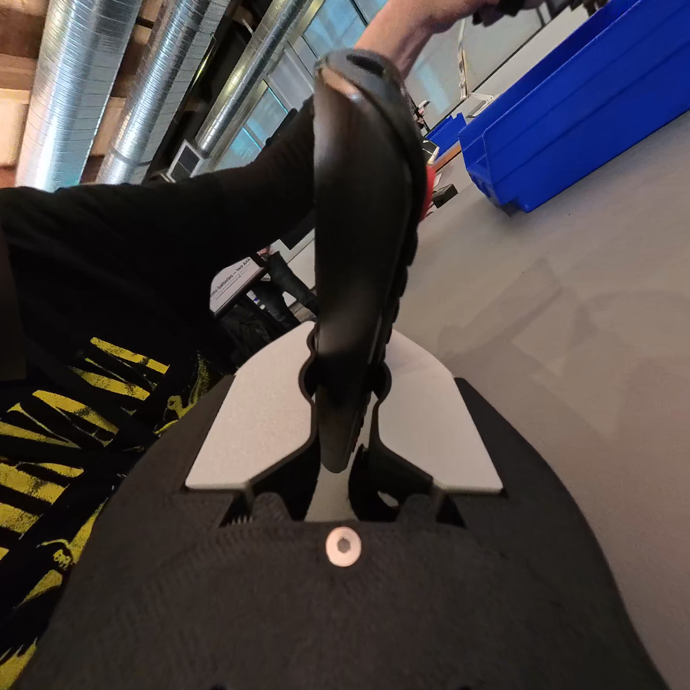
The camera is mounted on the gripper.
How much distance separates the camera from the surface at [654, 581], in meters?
0.090 m
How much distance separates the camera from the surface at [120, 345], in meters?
0.318 m
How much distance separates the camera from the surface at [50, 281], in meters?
0.294 m
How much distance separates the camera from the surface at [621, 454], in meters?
0.118 m
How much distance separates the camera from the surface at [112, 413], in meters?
0.289 m
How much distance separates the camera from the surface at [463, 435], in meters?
0.075 m
